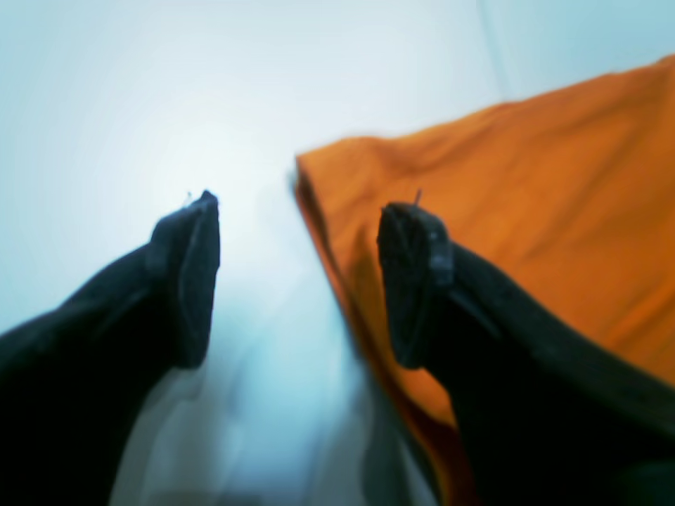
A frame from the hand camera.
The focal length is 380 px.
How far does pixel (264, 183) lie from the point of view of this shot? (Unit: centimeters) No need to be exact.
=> about 13 centimeters
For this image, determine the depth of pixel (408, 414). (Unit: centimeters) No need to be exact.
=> about 14 centimeters
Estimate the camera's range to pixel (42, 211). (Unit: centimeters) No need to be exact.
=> about 11 centimeters
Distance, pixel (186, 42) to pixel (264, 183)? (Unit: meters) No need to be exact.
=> about 0.05 meters
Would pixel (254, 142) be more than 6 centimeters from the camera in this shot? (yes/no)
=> yes
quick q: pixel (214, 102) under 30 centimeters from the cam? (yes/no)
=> yes
